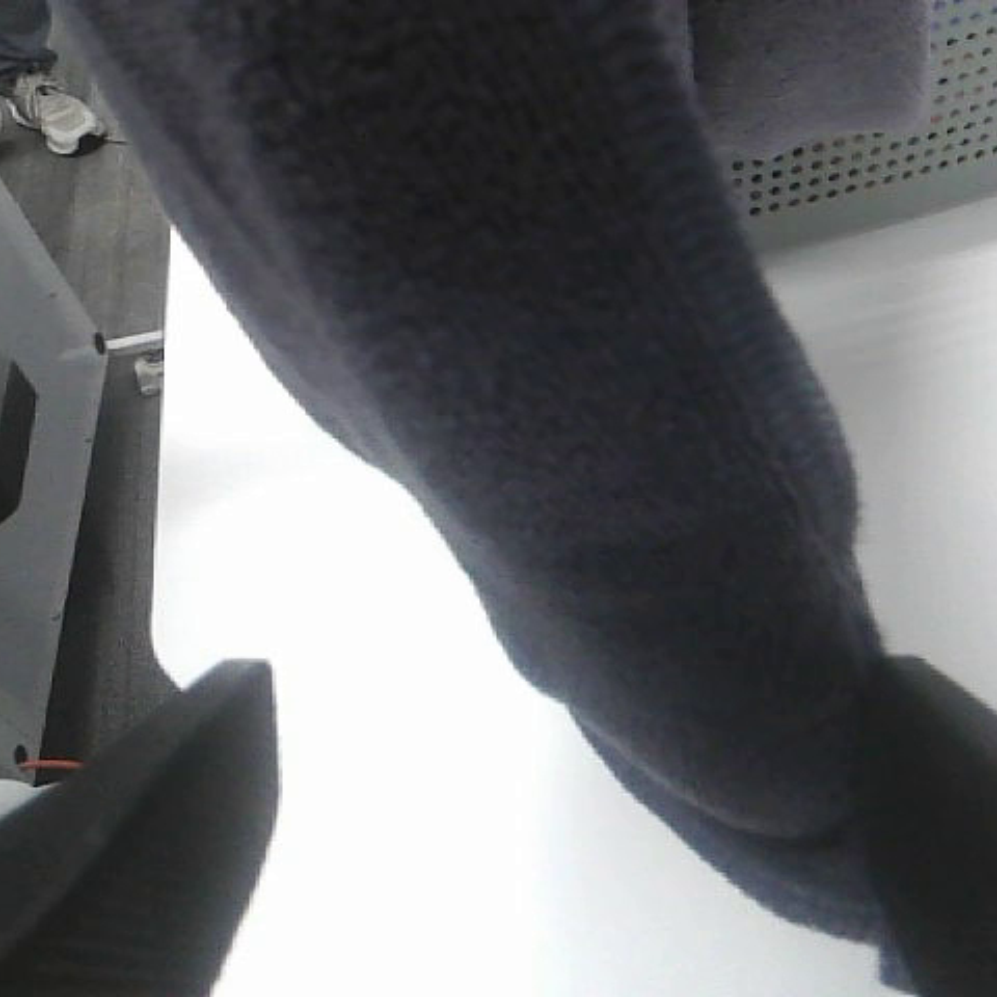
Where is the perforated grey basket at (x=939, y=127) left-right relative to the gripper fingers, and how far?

For the perforated grey basket at (x=939, y=127): 18.4 centimeters right.

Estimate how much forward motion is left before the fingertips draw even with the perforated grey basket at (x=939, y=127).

40.8 centimeters along the approach axis.

